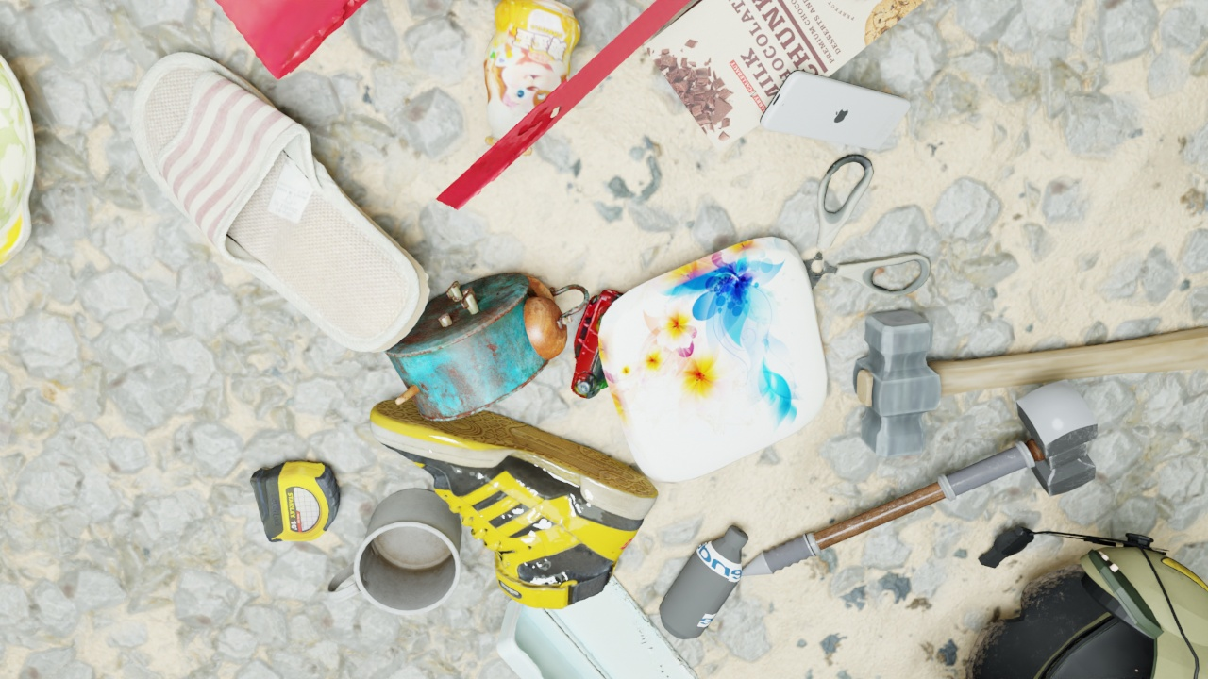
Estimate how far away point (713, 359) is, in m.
0.694
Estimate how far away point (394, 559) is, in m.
0.686
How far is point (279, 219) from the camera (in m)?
0.575
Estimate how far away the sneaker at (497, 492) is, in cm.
70.4
